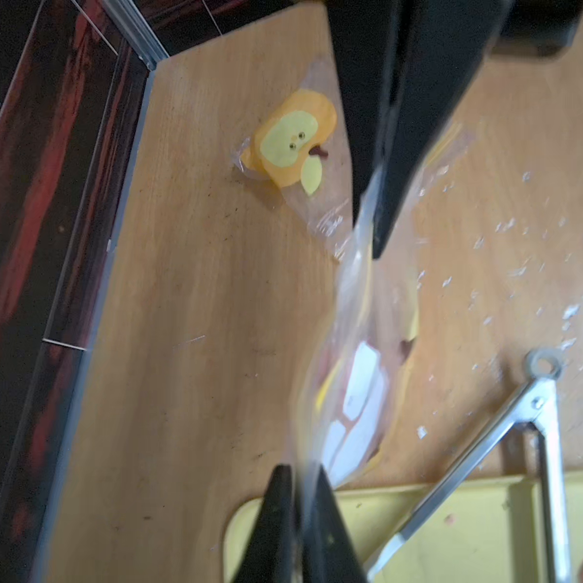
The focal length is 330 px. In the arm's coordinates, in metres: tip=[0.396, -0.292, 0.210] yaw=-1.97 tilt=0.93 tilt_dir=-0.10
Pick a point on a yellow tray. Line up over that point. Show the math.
Yellow tray: pixel (480, 541)
Where the gripper would land: (383, 456)
Gap right in the picture ≈ 0.059 m
Gap up in the picture ≈ -0.050 m
Picture right, in the arm's axes = (cos(yaw), sin(yaw)) = (cos(-1.97), sin(-1.97)) = (-0.389, -0.921)
Picture up, in the arm's axes = (-sin(yaw), cos(yaw)) = (0.921, -0.389)
Move = gap right × picture right + gap up × picture up = 0.059 × (-0.389, -0.921) + (-0.050) × (0.921, -0.389) = (-0.069, -0.035) m
New position = tip + move = (0.396, -0.292) + (-0.069, -0.035) = (0.327, -0.327) m
Length of the move = √((-0.069)² + (-0.035)²) = 0.077 m
Already lined up (within 0.02 m)? 0.077 ≥ 0.02, so no
